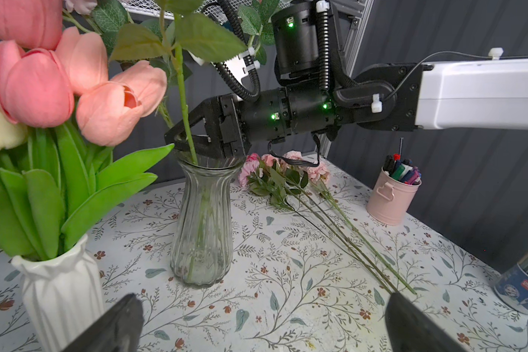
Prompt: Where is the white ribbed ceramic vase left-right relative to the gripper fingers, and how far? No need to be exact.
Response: Left: 17 cm

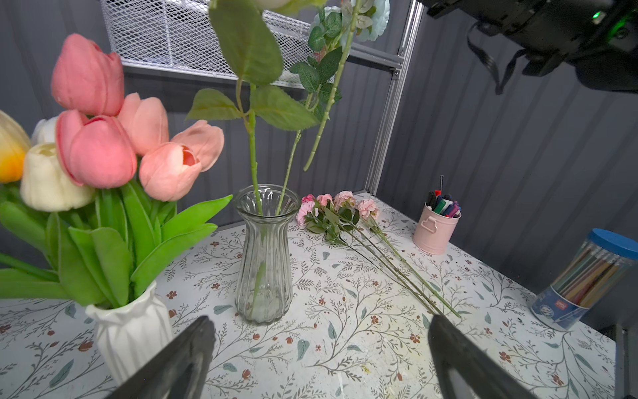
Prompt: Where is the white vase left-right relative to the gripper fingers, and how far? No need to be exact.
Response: Left: 17 cm

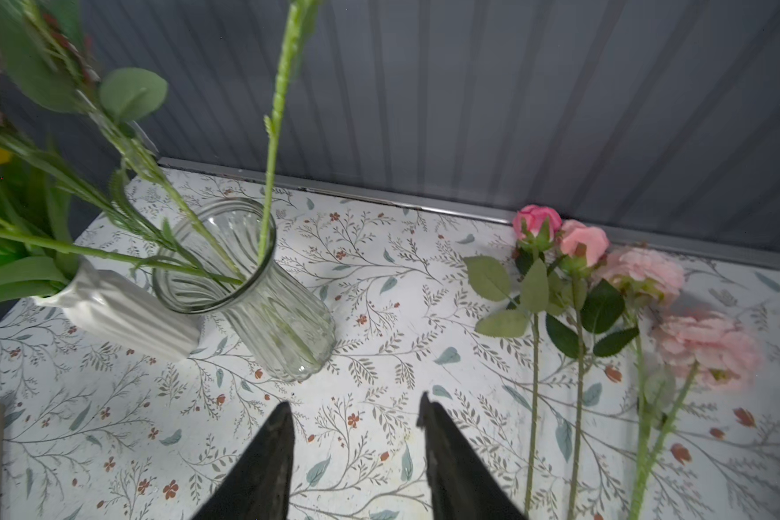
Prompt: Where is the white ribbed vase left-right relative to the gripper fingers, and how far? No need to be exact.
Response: Left: 26 cm

